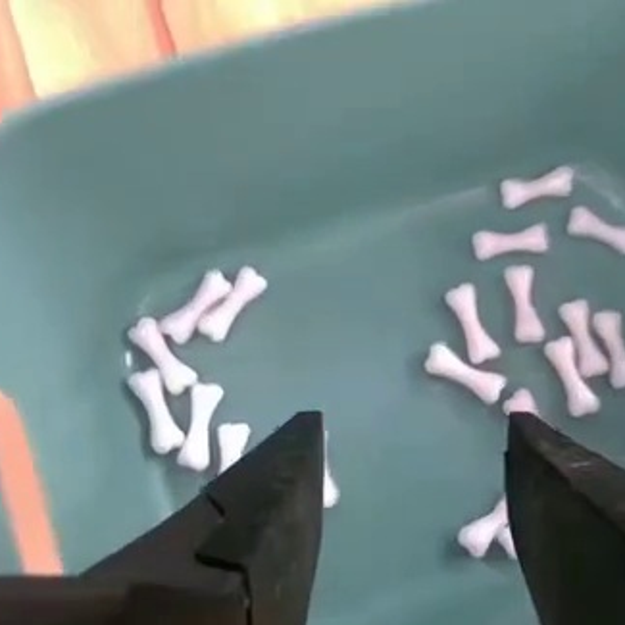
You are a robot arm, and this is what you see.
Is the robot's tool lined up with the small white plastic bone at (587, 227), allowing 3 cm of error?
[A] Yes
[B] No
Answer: [B]
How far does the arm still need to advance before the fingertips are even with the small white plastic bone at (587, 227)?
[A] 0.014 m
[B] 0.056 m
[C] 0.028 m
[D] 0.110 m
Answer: [D]
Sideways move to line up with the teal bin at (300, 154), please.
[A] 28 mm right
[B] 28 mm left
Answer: [B]
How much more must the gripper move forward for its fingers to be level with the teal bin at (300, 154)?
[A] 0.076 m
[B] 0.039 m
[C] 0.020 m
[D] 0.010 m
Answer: [A]
